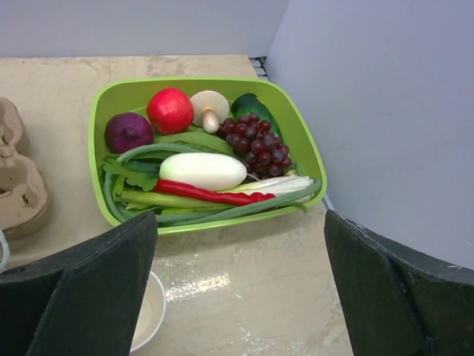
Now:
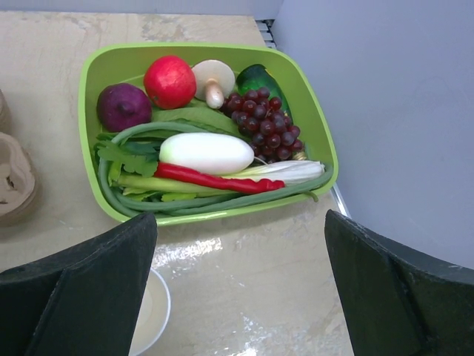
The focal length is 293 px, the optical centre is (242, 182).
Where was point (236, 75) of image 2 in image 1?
[230, 103]
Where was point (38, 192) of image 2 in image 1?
[49, 208]
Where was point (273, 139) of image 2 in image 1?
[264, 157]
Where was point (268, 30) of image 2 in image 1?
[261, 66]
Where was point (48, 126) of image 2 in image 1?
[61, 152]
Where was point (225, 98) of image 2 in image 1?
[220, 123]
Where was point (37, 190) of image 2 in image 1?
[49, 205]
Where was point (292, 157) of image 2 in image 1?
[283, 174]
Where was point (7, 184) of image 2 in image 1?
[22, 201]
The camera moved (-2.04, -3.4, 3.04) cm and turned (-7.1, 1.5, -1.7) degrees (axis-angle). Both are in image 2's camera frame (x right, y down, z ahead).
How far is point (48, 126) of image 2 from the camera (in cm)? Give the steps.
Match in image 1: (61, 152)
Lens distortion: small
Without the rotation = (61, 152) rotated by (7.1, -1.5, 1.7) degrees = (48, 108)
Parallax in y = 108 − 126 = -18 px
Pixels from centre = 108 − 182 = -74 px
Depth = (focal length × move down − pixels from centre × move ahead) / parallax = (293 × (-3.4) − (-74) × 3.04) / (-18) = (-996.2 − (-224.96)) / (-18) = -771.24 / (-18) = 42.8 cm
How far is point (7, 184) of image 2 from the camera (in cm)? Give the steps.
Match in image 1: (22, 201)
Lens distortion: too large to triangulate
Depth by eye ≈ 35.3 cm
